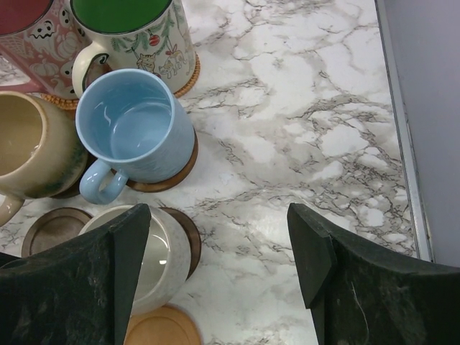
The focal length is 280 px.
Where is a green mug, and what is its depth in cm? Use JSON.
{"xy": [134, 34], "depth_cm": 25.1}
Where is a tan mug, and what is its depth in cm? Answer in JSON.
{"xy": [44, 156], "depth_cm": 24.9}
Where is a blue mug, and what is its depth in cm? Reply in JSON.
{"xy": [133, 125], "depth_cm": 33.6}
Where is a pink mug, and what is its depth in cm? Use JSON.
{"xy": [42, 39], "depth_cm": 25.8}
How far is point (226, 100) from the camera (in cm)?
36.2
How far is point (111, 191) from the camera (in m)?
0.293
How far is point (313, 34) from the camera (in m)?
0.386
